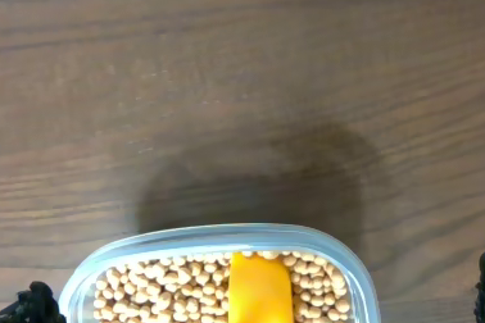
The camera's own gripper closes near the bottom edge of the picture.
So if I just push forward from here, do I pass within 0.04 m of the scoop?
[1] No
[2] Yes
1
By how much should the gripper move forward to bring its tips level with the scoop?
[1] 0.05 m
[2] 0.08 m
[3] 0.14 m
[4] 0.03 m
2
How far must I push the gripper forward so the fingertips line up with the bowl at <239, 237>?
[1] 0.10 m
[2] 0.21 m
1
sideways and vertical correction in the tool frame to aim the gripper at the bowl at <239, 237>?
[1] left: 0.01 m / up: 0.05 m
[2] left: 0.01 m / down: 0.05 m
2
